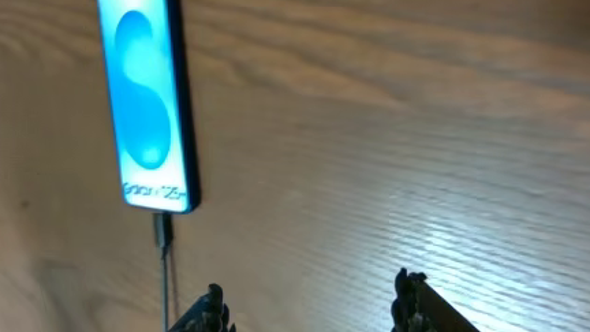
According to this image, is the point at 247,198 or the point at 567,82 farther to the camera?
the point at 247,198

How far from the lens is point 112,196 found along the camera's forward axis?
13.48 inches

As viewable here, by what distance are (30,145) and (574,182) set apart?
1.401 feet

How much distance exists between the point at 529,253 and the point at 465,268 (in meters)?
0.027

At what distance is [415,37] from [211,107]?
0.421 ft

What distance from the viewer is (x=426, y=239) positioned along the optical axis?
198 mm

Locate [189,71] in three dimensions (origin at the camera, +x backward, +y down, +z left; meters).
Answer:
(-0.269, -0.057, 0.064)

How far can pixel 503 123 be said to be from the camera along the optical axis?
0.171 m

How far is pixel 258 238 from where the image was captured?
0.848ft

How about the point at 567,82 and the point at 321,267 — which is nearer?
the point at 567,82

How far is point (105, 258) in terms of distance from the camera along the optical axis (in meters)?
0.364

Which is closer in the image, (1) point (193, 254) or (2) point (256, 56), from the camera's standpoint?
(2) point (256, 56)

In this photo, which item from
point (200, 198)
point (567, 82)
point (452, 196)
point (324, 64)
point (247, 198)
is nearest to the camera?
point (567, 82)

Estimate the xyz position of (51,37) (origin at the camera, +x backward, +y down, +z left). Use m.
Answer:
(-0.356, -0.104, 0.197)

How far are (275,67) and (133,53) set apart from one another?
109mm

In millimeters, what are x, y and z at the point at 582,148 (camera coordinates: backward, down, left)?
(-158, -6, -103)

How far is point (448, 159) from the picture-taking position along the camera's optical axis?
0.186m

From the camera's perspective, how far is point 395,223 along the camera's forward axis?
0.675 feet

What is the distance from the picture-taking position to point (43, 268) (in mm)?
438

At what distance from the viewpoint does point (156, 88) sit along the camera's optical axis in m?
0.276

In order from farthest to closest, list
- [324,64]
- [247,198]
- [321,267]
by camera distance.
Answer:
1. [247,198]
2. [321,267]
3. [324,64]

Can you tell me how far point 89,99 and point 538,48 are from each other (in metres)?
0.304

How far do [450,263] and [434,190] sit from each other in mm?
33
